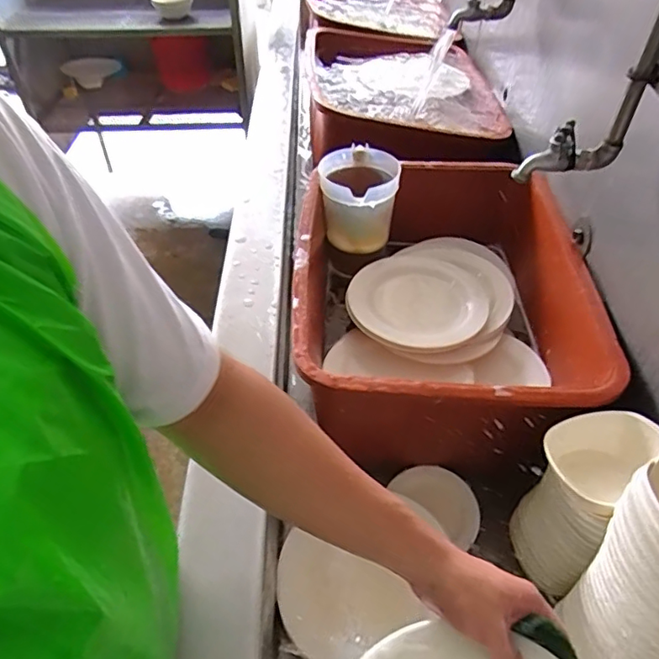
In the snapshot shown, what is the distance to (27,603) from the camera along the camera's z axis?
0.704 feet

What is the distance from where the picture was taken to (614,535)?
1.717 ft

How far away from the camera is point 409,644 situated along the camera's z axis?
477 millimetres

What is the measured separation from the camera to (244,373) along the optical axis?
46.2 cm

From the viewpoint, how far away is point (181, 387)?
393 mm

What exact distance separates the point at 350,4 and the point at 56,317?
1722mm

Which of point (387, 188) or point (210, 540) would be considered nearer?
point (210, 540)

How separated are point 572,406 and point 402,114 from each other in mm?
777

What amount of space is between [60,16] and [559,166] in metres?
2.074

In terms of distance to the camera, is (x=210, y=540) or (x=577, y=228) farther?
(x=577, y=228)

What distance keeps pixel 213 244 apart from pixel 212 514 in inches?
66.21

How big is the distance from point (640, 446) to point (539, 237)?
42.3cm

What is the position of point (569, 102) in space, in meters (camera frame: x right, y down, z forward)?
(0.469, -0.444, 1.068)

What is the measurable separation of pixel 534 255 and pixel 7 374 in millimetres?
885

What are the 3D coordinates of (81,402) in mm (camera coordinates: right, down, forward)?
(-126, 37, 278)

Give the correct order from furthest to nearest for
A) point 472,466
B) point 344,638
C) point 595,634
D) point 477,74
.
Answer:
point 477,74
point 472,466
point 344,638
point 595,634

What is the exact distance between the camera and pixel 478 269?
100.0 cm

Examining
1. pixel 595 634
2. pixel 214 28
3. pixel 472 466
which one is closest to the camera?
pixel 595 634

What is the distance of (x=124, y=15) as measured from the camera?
1.871 meters

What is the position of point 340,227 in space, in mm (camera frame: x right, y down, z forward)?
(20, -192, 1029)

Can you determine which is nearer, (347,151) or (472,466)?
(472,466)

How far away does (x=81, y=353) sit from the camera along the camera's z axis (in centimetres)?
27.5

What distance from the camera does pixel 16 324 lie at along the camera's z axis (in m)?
0.241
